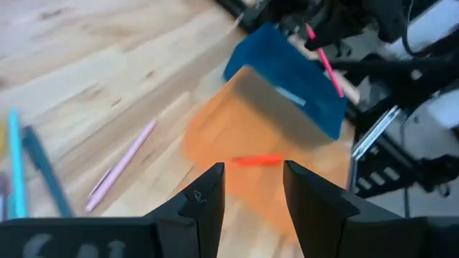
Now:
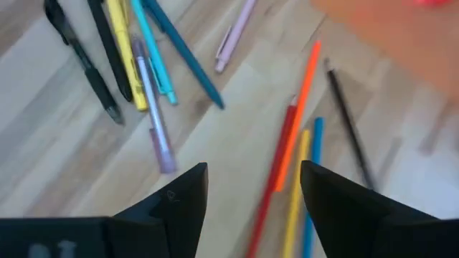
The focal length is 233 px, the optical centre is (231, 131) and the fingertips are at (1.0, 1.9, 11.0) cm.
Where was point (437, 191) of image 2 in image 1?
out of view
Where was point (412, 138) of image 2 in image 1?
out of view
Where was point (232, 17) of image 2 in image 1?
[115, 160]
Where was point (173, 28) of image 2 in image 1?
[49, 167]
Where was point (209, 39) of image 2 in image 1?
[85, 178]
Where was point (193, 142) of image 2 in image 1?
out of view
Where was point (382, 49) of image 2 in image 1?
[235, 194]
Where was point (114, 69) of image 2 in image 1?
out of view
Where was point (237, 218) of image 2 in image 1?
out of view
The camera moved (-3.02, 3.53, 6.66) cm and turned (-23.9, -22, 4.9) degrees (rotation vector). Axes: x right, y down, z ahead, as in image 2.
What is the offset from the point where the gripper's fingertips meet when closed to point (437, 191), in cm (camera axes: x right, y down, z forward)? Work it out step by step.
Same point in image 1: out of view, so can't triangulate
Depth ~ 24.3 cm
Right of the camera ~ 21.7 cm
Down from the camera ~ 6.4 cm
From the fingertips = (right, down, depth) - fingertips = (21.7, 6.4, 24.3) - (1.0, 1.9, 11.0) = (20.7, 4.5, 13.3) cm
Between the fingers? no
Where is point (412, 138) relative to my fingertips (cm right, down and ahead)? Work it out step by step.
Same point in image 1: out of view, so can't triangulate
Depth ~ 24.7 cm
Right of the camera ~ 19.4 cm
Down from the camera ~ 0.8 cm
From the fingertips = (right, down, depth) - fingertips = (19.4, 0.8, 24.7) - (1.0, 1.9, 11.0) = (18.4, -1.1, 13.7) cm
Between the fingers? no
